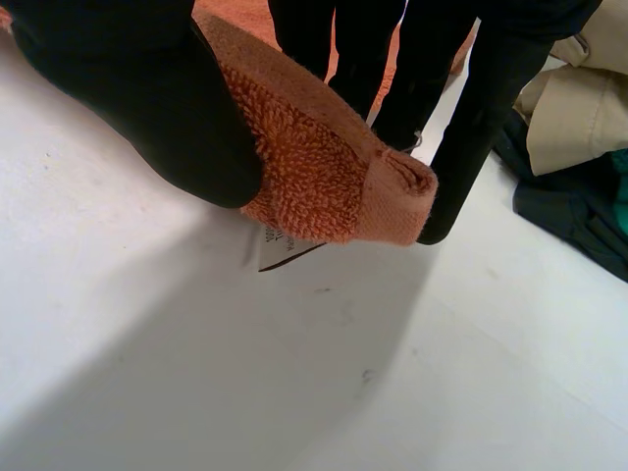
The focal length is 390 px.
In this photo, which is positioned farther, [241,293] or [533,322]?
[533,322]

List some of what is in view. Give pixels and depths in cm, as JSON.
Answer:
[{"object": "small white label", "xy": [286, 248], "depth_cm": 15.6}]

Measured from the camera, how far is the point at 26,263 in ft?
0.385

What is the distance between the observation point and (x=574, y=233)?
22.9cm

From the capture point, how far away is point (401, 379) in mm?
135

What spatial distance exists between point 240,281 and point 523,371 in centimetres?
11.9

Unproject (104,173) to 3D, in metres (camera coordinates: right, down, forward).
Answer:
(-0.080, -0.023, 0.150)

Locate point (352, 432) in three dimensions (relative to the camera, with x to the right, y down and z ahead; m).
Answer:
(0.013, 0.061, 0.117)

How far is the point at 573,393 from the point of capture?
0.515 ft

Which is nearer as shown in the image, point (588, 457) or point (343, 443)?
point (343, 443)

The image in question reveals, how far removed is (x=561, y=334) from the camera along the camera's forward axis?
0.179 meters

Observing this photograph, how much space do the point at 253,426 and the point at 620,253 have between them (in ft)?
0.756

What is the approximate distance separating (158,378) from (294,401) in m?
0.040

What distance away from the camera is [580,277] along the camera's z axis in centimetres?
21.6

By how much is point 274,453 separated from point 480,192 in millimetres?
198

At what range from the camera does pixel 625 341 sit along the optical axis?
0.628 feet

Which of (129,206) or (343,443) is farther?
(129,206)

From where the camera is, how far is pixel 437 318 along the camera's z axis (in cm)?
15.9
